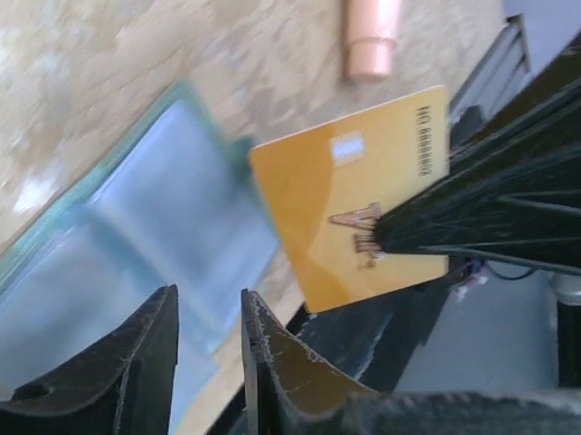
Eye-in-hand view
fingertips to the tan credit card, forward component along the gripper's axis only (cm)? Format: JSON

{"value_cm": 2}

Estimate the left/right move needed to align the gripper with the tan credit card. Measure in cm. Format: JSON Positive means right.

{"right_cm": 4}

